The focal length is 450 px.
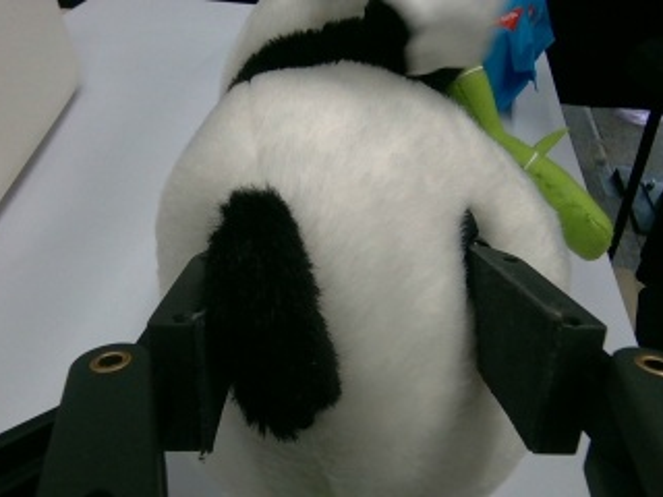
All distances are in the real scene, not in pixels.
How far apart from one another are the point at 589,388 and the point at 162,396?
63 millimetres

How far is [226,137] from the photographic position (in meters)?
0.083

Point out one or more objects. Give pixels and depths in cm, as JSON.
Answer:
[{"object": "black ear", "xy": [274, 311], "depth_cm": 7.5}]

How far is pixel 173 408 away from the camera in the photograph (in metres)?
0.069

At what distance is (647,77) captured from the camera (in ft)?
1.238

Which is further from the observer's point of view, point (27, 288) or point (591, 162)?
point (591, 162)

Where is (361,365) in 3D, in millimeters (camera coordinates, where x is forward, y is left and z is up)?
(81, -5, -21)

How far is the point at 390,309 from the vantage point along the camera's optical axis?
8.1 cm

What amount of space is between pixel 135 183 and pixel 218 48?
20.6cm

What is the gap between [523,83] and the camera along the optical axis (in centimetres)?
32.1

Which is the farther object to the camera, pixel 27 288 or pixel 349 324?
pixel 27 288

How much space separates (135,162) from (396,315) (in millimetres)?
270

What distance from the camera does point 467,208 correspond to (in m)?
0.095

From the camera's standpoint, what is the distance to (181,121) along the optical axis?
33.6 cm

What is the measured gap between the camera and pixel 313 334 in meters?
0.076

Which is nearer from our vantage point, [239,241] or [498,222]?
[239,241]

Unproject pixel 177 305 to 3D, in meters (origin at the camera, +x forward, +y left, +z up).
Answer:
(0.071, 0.025, -0.009)

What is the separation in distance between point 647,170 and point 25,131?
1.711 m
